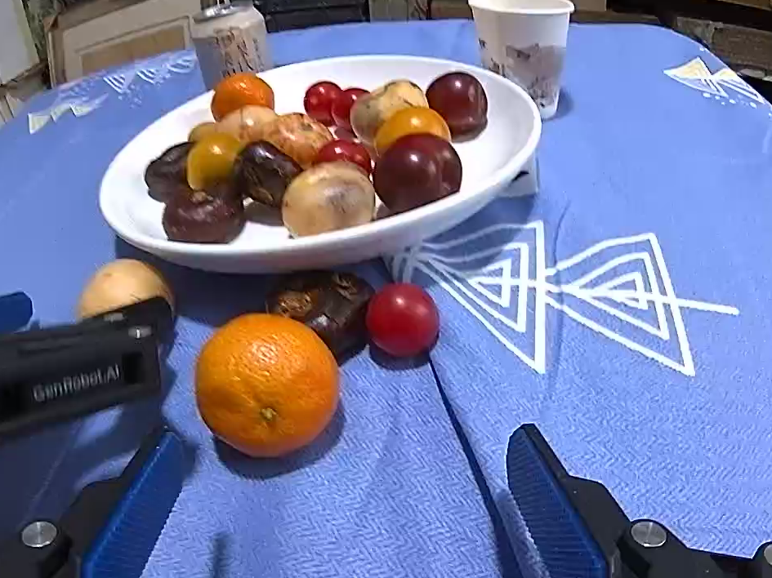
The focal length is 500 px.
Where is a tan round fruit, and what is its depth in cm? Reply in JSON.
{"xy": [123, 282], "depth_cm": 20.3}
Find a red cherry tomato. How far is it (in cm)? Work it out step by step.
Pixel: (400, 315)
Edges: (402, 283), (402, 357)
Span in pixels = 357 − 283 = 74 px
Real span ≈ 2.7 cm
Distance from the camera = focal length × real span / span in pixels = 500 × 2.7 / 74 = 18.2 cm
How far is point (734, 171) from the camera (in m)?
0.249
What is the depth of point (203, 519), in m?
0.154
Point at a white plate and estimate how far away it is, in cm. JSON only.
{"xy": [301, 253], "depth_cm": 18.7}
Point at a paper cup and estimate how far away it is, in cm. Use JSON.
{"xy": [523, 28], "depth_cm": 27.4}
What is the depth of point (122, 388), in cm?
13.3
